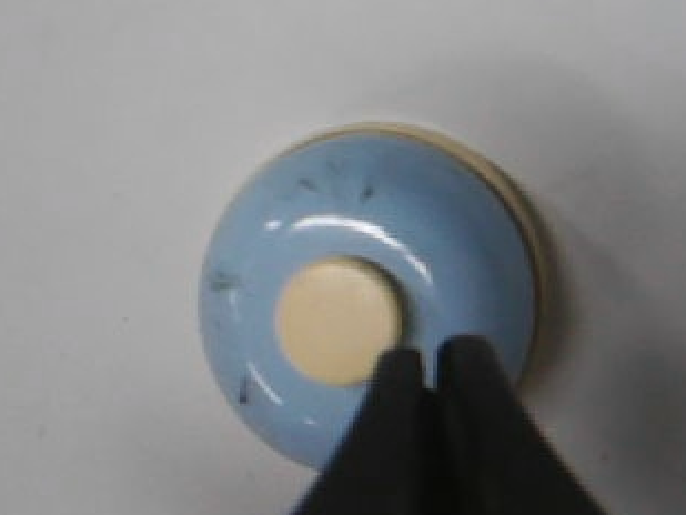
So is pixel 371,61 further from the camera than 20 in, would you say? Yes or no?
No
Is pixel 394,296 farther from the camera than pixel 660,218, or is it the other way around? Tell me briefly.
Of the pair pixel 394,296 and pixel 660,218, the one farther out is pixel 660,218.
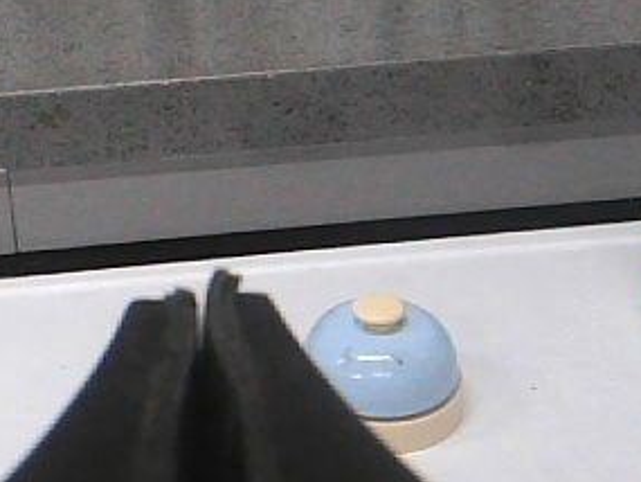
So is pixel 509,275 further from the camera than 10 in, would you say? Yes or no?
Yes
